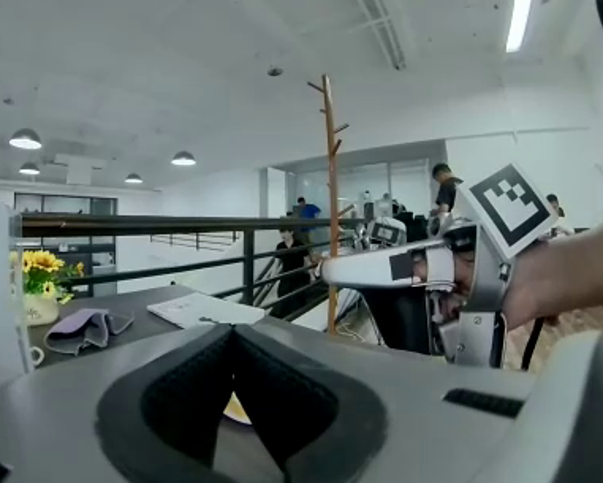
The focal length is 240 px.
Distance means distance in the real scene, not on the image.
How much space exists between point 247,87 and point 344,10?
7.127ft

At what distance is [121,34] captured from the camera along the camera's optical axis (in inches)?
71.80

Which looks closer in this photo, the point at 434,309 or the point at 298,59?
the point at 434,309

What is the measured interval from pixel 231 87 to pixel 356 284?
4.634m

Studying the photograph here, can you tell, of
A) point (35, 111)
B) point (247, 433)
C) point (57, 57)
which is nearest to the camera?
point (247, 433)

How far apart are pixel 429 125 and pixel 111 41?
4.769 meters

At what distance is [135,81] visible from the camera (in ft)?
9.178

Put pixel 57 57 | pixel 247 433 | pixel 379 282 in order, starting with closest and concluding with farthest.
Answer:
pixel 379 282 < pixel 247 433 < pixel 57 57

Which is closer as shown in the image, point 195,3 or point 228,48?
point 195,3

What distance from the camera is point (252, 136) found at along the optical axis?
14.815 feet

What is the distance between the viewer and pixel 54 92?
83.98 inches

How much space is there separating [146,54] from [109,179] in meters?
3.511

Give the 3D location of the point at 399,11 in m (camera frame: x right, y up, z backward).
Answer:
(1.394, 2.637, -2.205)

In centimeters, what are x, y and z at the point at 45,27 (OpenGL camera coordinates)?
(-287.1, 259.0, -109.9)

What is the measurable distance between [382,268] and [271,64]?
4.189m

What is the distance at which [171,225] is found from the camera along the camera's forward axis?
0.889 m

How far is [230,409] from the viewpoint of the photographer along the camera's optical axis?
26.7 centimetres

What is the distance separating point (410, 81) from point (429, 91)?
1.099 feet

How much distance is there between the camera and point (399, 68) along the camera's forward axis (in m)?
3.370

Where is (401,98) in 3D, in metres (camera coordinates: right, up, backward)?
(1.697, 2.172, -3.506)

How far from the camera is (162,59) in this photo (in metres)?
2.552

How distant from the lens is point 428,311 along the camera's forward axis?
214 millimetres

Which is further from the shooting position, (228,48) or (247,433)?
(228,48)
